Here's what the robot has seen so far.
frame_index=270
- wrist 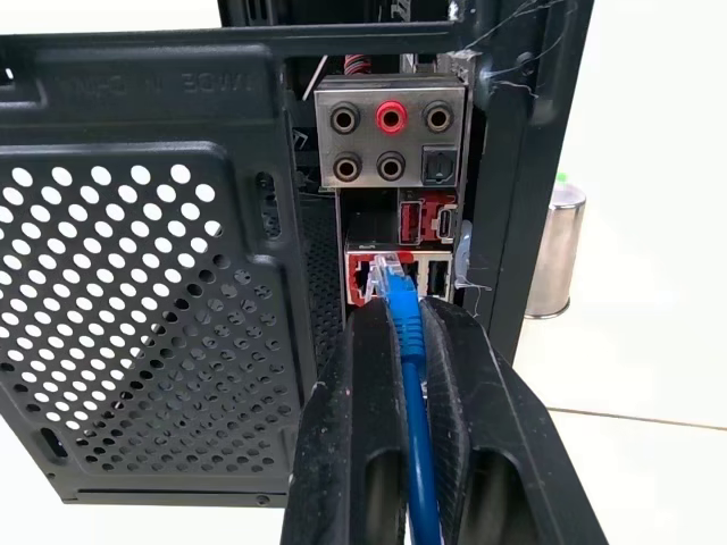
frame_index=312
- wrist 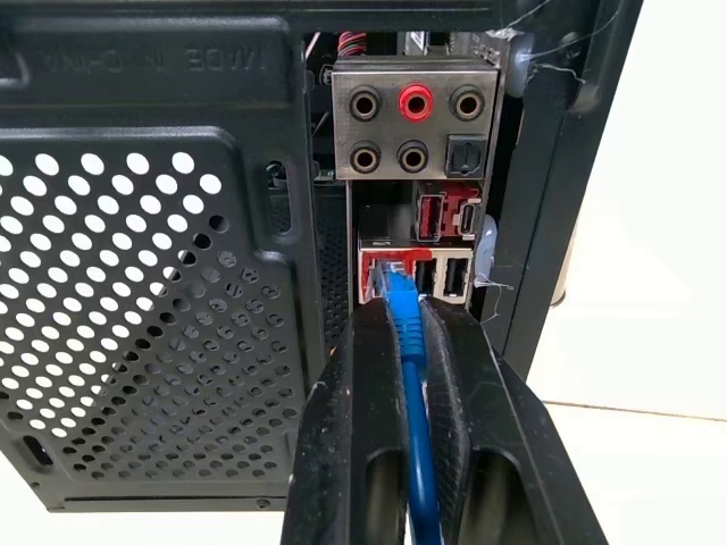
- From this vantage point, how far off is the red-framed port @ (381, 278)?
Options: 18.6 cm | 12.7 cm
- 12.7 cm
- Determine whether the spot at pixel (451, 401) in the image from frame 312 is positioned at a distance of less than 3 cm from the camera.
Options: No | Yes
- No
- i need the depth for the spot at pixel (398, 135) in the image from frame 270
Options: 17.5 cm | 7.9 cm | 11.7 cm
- 11.7 cm
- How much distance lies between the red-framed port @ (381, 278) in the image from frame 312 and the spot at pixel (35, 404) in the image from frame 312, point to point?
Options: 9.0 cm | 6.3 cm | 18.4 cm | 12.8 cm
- 12.8 cm
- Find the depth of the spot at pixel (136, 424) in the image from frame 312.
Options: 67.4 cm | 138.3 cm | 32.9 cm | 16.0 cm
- 16.0 cm
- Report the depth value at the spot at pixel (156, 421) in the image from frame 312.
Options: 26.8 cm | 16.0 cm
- 16.0 cm
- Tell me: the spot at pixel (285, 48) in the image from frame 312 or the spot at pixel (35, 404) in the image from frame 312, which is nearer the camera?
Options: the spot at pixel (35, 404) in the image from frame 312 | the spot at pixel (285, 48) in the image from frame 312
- the spot at pixel (285, 48) in the image from frame 312
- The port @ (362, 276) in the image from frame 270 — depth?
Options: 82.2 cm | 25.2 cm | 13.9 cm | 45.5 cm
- 13.9 cm
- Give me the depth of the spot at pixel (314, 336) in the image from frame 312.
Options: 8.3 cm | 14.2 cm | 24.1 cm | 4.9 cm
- 14.2 cm
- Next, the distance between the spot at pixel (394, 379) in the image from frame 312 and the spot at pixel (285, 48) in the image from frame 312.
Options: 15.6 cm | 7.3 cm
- 7.3 cm
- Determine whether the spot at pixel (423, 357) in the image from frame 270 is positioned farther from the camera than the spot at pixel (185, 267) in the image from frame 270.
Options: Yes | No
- No
